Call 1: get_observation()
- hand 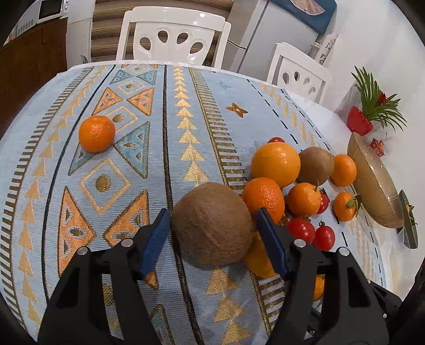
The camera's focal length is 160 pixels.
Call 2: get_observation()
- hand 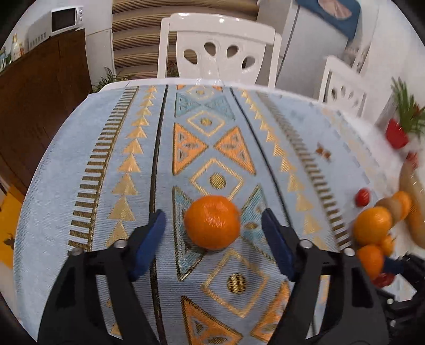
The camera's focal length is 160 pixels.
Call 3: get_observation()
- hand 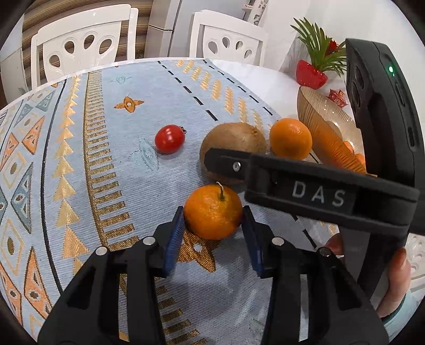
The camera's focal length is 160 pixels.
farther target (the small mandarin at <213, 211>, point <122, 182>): point <122, 182>
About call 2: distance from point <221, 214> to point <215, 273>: 5 cm
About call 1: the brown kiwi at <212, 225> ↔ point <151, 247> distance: 4 cm
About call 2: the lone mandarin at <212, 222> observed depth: 11 cm
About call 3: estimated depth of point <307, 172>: 5 cm
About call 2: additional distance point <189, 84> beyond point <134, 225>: 18 cm
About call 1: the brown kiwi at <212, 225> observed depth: 9 cm
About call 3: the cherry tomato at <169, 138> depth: 15 cm
